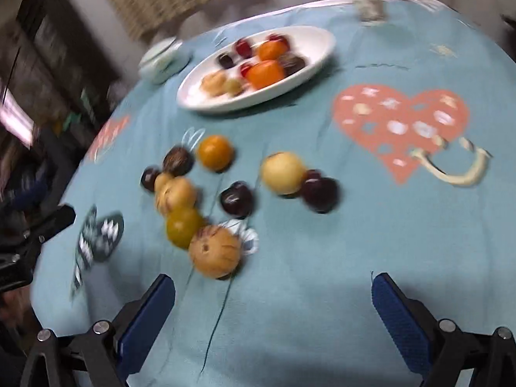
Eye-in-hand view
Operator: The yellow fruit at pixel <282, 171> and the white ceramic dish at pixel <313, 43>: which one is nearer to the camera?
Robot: yellow fruit
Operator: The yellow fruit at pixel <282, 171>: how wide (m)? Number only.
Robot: 0.036
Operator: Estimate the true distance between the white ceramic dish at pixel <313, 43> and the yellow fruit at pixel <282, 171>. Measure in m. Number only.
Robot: 0.278
